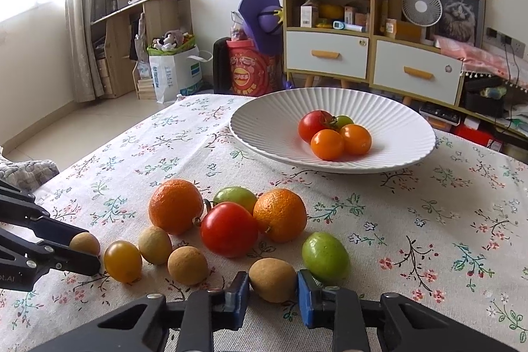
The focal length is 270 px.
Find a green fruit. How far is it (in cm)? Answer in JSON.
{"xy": [325, 257], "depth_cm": 15.2}
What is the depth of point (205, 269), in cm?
16.2
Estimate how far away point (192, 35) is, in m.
1.320
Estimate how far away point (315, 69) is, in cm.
103.2
